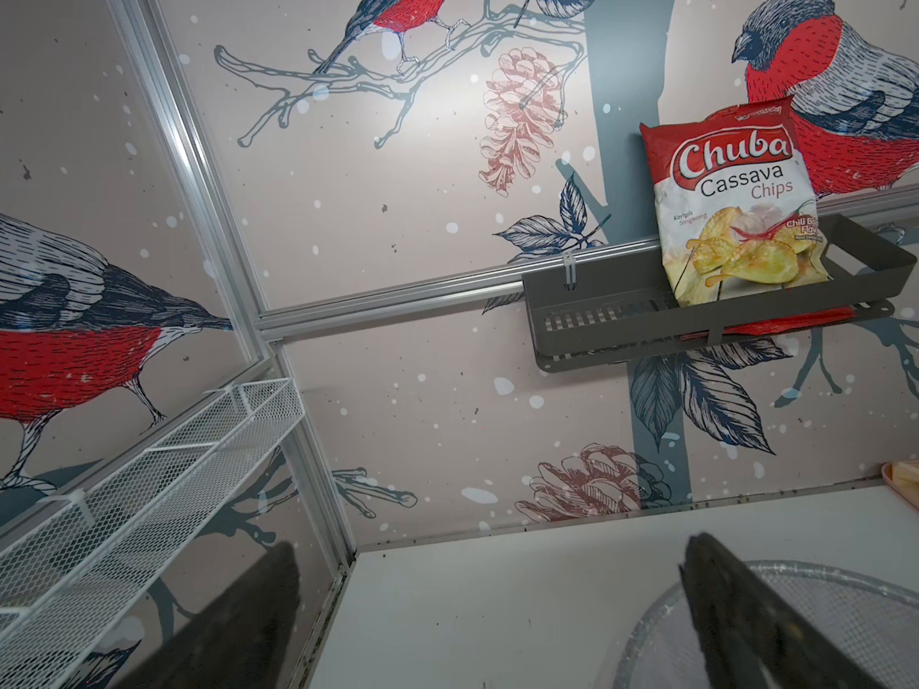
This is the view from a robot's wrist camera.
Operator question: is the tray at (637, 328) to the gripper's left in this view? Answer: no
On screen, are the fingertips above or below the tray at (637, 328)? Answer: below
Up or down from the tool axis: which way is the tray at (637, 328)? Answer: down
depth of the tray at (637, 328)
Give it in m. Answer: 0.423 meters
